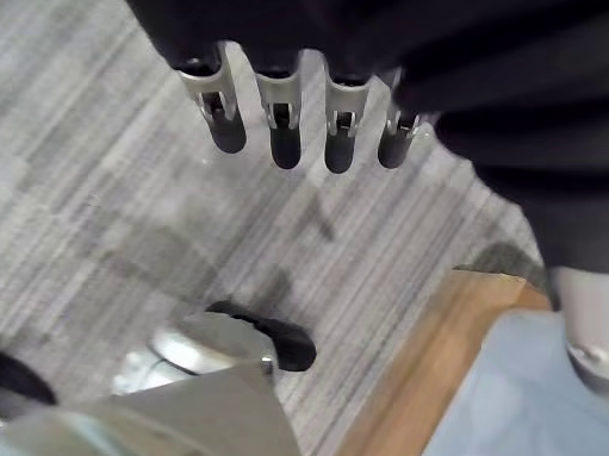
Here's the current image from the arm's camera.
Prompt: Can you see whether the surface at x=352, y=432 or the surface at x=397, y=102 is farther from the camera?
Response: the surface at x=352, y=432

Prompt: How far is the surface at x=314, y=361 from me, looking through this camera?
Response: 562 millimetres

Prompt: I'd like the distance from the camera to the surface at x=35, y=42.
Response: 547 millimetres

Prompt: Given 1000 millimetres, is the surface at x=100, y=35 nearer the camera than that? True or false?
Response: true

